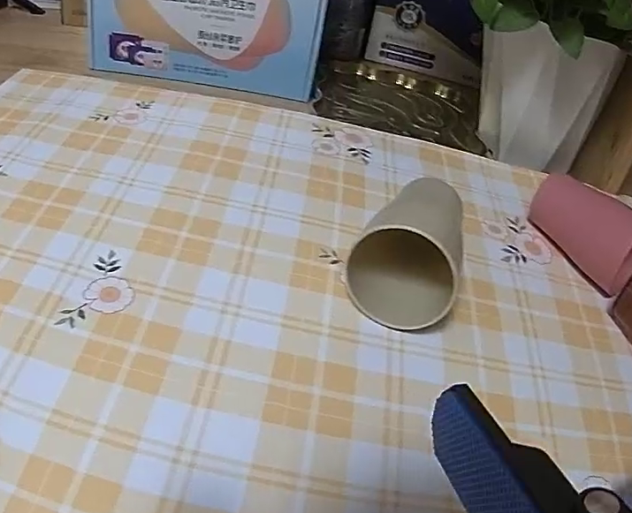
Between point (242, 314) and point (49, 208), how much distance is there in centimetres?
16.4

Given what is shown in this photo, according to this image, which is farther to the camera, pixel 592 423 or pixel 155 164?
pixel 155 164

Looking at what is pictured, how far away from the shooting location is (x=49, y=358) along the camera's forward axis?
26.9 cm

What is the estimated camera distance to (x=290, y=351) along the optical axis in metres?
0.313

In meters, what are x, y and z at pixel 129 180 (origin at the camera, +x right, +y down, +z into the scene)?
(-0.142, -0.059, 0.398)

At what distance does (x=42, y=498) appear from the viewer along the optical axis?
21.1cm

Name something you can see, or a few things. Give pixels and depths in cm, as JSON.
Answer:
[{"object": "pink cup", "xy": [590, 230], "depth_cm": 41.0}, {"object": "beige cup", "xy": [407, 254], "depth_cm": 37.6}]

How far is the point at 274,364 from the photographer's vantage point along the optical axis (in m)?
0.304

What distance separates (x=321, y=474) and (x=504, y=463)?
0.609 ft

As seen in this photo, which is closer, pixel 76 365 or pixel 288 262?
pixel 76 365

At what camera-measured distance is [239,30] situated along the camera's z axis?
1.843 feet

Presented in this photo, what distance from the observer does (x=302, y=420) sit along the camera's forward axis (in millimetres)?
280

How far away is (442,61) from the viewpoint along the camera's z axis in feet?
2.459

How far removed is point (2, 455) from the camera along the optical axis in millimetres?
220

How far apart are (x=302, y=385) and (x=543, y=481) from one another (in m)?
0.220

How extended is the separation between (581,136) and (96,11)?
570 millimetres

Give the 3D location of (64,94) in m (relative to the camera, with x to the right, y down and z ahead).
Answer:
(-0.246, -0.162, 0.481)

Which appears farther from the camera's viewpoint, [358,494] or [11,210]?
[11,210]
